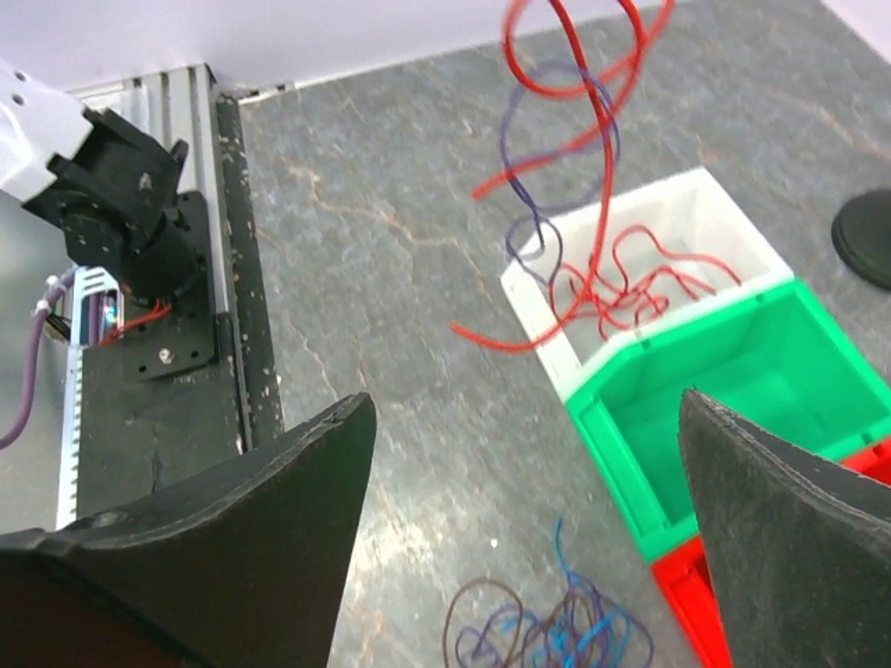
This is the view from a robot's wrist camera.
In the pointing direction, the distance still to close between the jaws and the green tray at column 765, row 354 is 8.1 inches.
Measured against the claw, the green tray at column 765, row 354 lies right.
